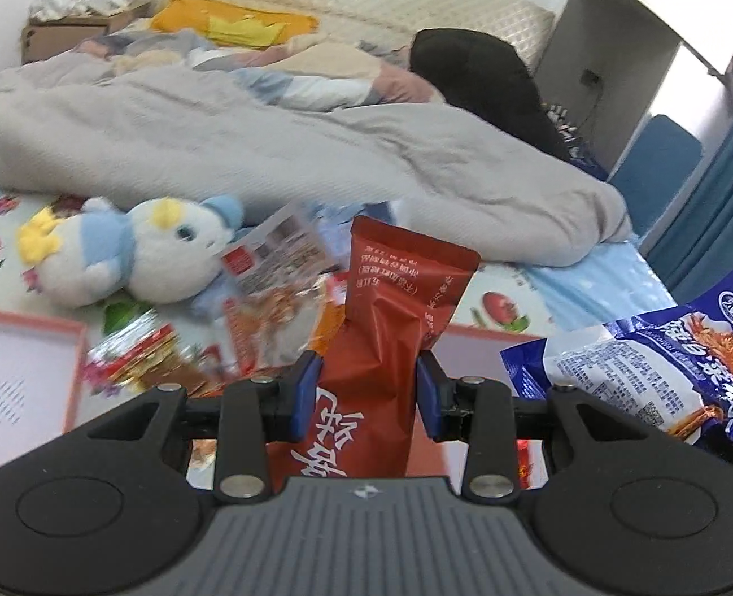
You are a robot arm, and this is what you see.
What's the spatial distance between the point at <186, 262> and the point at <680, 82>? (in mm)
Roughly 2160 millimeters in a straight line.

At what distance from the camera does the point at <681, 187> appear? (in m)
About 1.390 meters.

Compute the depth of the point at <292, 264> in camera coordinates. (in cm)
I'd say 46.5 centimeters.

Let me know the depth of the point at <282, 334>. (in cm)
Maybe 41.0 centimeters.

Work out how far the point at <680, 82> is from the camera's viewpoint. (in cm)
138.4 centimeters or so.

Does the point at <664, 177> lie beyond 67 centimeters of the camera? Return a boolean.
True

